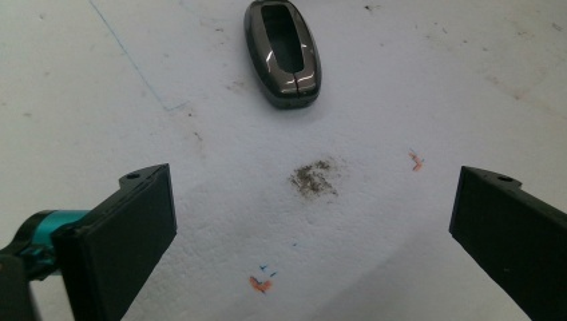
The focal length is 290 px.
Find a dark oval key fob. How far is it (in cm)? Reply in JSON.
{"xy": [284, 55], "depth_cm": 16.8}
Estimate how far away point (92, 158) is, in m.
0.144
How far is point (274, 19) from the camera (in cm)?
18.4
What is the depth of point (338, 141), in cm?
15.8
